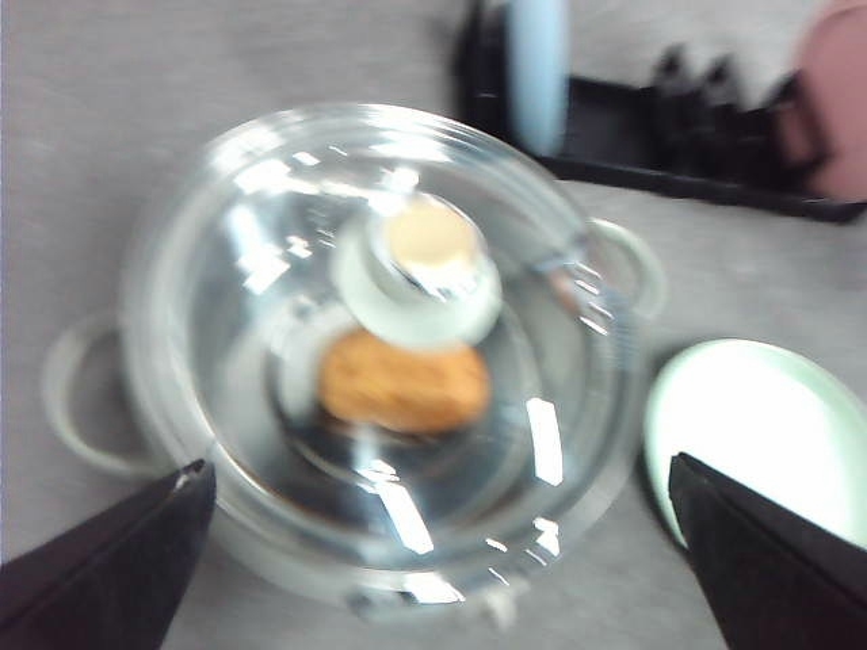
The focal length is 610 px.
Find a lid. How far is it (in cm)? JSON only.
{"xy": [374, 318], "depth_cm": 25.4}
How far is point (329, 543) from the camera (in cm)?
24.5
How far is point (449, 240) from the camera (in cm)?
24.8
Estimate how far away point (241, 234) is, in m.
0.320
